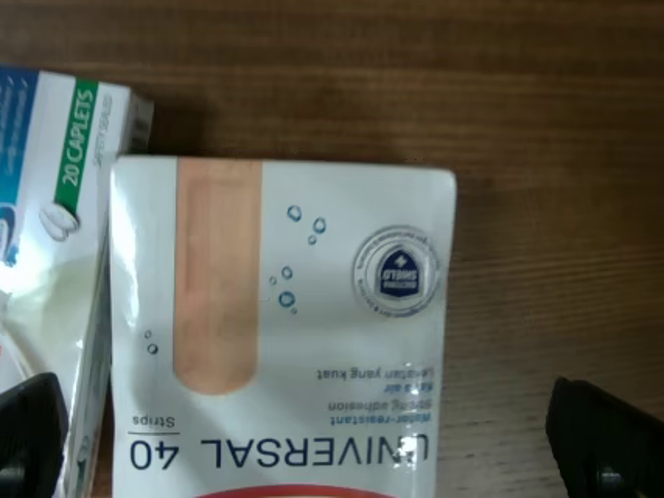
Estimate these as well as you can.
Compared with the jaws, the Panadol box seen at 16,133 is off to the left.
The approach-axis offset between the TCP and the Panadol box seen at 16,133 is 4.3 centimetres.
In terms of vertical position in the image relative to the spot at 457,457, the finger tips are further up.
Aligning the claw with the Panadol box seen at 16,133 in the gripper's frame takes 7.2 centimetres left and 4.0 centimetres up.
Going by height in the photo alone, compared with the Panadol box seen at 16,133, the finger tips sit lower.
